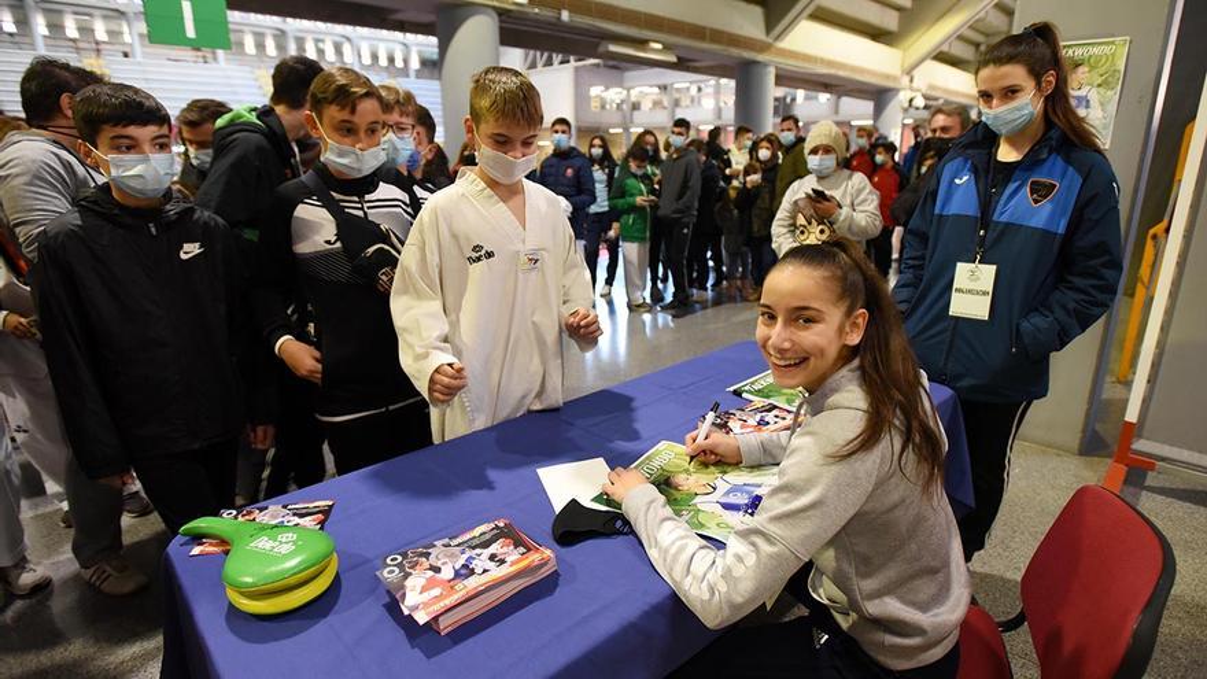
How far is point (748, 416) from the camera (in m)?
1.642
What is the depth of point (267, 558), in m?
0.973
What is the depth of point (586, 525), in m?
1.155
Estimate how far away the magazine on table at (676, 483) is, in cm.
131.2
